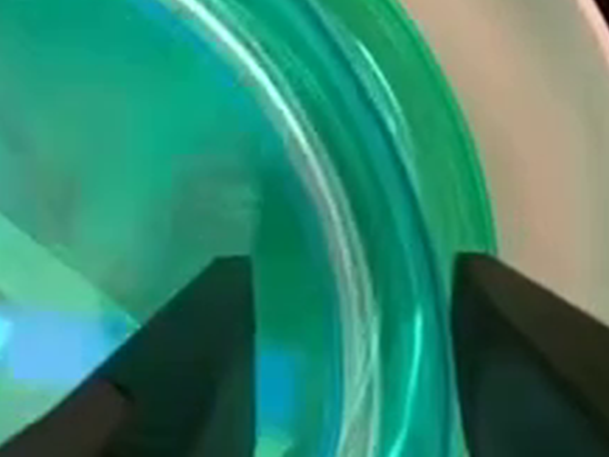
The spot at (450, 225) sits 13.8 cm from the camera.
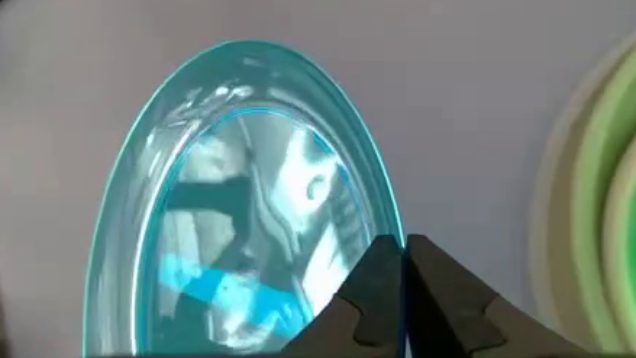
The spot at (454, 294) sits 7.3 cm from the camera.
